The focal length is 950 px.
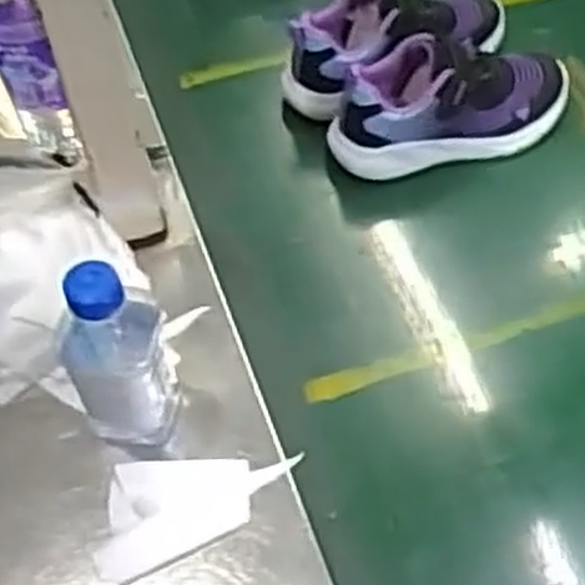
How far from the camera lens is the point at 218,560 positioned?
1.997ft

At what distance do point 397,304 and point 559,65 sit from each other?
272mm

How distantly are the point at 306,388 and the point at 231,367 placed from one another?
0.197 feet

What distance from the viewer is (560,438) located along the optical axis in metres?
0.676

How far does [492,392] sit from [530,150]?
0.243 m

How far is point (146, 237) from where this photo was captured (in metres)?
0.743

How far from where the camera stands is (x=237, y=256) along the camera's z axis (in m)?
0.792

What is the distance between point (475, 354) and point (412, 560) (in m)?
0.172

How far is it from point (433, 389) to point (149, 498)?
22.1 centimetres

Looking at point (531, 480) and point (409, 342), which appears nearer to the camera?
point (531, 480)

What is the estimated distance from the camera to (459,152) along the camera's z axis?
81.1 centimetres

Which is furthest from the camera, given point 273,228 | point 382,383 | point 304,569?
point 273,228

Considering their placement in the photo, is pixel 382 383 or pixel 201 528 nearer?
pixel 201 528

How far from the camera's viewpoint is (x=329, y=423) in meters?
0.692

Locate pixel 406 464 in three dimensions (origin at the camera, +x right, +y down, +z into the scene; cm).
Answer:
(8.1, 12.2, 66.8)

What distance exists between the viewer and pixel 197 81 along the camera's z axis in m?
0.875

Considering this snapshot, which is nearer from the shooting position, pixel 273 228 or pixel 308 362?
pixel 308 362

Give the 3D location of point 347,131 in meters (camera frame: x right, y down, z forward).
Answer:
(0.045, -0.131, 0.788)

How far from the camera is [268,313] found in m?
0.751

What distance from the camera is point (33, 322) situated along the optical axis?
675 mm

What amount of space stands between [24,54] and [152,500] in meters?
0.323

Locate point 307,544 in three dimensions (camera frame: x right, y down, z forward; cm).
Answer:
(1.0, 16.4, 61.4)

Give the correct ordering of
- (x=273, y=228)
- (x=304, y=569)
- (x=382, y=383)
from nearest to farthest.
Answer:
(x=304, y=569), (x=382, y=383), (x=273, y=228)
